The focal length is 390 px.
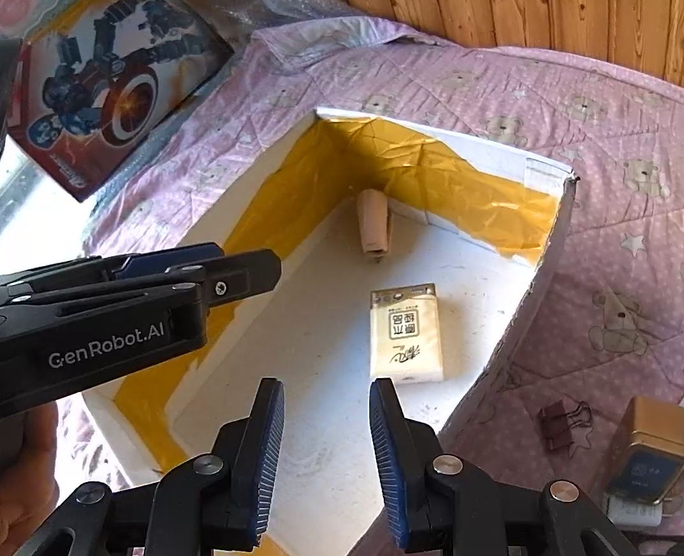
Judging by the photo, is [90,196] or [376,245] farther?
[90,196]

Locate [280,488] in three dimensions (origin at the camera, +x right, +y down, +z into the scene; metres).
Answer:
(-0.047, 0.164, 0.273)

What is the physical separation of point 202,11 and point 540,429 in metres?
0.883

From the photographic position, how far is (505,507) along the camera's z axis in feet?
0.224

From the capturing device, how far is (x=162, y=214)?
1.719ft

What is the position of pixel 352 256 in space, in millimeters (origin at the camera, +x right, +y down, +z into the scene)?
(10, -21, 375)

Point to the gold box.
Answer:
[652, 449]

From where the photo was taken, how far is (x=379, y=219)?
351mm

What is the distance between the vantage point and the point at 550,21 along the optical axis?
424 millimetres

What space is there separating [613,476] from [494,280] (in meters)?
0.189

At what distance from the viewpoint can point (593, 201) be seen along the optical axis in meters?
0.327

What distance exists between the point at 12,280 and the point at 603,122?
0.561m

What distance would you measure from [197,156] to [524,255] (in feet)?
1.588

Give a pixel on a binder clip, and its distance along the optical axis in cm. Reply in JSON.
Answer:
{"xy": [563, 423], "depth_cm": 22.7}

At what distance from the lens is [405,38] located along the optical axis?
1.961 ft

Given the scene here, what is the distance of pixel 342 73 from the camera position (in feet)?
1.894

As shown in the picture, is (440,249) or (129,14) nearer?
(440,249)

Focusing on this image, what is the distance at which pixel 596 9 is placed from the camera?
0.358m
